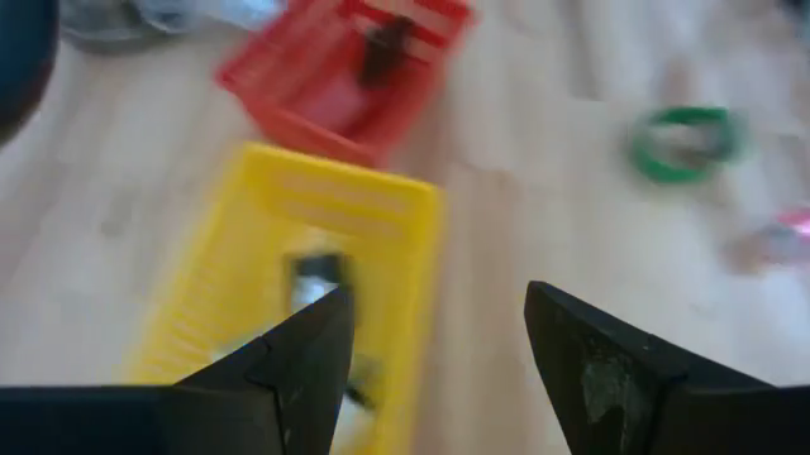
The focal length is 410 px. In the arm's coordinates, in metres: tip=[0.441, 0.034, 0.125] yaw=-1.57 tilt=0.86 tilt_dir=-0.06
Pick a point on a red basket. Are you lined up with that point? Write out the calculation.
Red basket: at (294, 80)
Spot straight below the gripper: (419, 362)
Gap right in the picture ≈ -0.088 m
Gap up in the picture ≈ 0.205 m
Picture right, in the arm's axes = (cos(yaw), sin(yaw)) = (cos(-1.57), sin(-1.57)) = (0.001, -1.000)
Picture up, in the arm's axes = (-sin(yaw), cos(yaw)) = (1.000, 0.001)
Move = gap right * picture right + gap up * picture up = -0.088 * (0.001, -1.000) + 0.205 * (1.000, 0.001) = (0.205, 0.088) m
Target = tip + move = (0.441, 0.034) + (0.205, 0.088) = (0.646, 0.122) m
Distance to move = sqrt(0.205^2 + 0.088^2) = 0.223 m
Lined up (within 0.02 m)? 0.223 >= 0.02, so no
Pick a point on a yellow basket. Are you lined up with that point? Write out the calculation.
Yellow basket: at (299, 202)
Spot straight below the gripper: (419, 362)
Gap right in the picture ≈ -0.068 m
Gap up in the picture ≈ 0.096 m
Picture right, in the arm's axes = (cos(yaw), sin(yaw)) = (cos(-1.57), sin(-1.57)) = (0.001, -1.000)
Picture up, in the arm's axes = (-sin(yaw), cos(yaw)) = (1.000, 0.001)
Move = gap right * picture right + gap up * picture up = -0.068 * (0.001, -1.000) + 0.096 * (1.000, 0.001) = (0.096, 0.068) m
Target = tip + move = (0.441, 0.034) + (0.096, 0.068) = (0.537, 0.102) m
Distance to move = sqrt(0.096^2 + 0.068^2) = 0.118 m
Lined up (within 0.02 m)? 0.118 >= 0.02, so no
